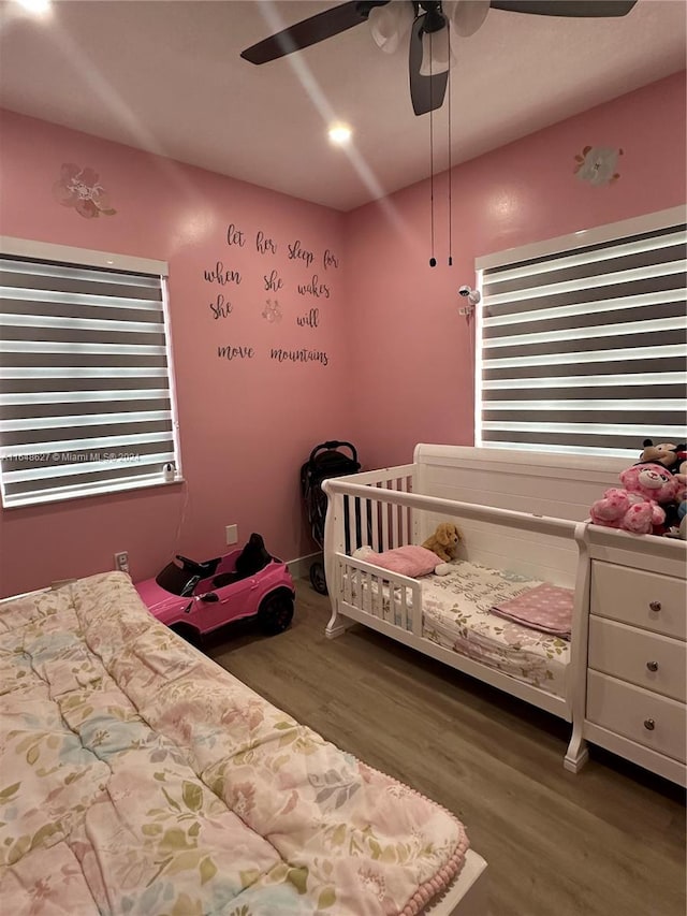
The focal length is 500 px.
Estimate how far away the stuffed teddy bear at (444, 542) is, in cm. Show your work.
Edges: (428, 537), (457, 557)
Physical size ≈ 20.5 cm
Size in pixels = √((457 - 428)² + (557 - 537)²) = 35 px
Depth = focal length · physical size / size in pixels = 500 · 20.5 / 35 = 292.9 cm
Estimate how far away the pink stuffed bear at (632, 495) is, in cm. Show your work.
Edges: (596, 500), (684, 500)
Physical size ≈ 29.5 cm
Size in pixels = 684 - 596 = 88 px
Depth = focal length · physical size / size in pixels = 500 · 29.5 / 88 = 167.6 cm
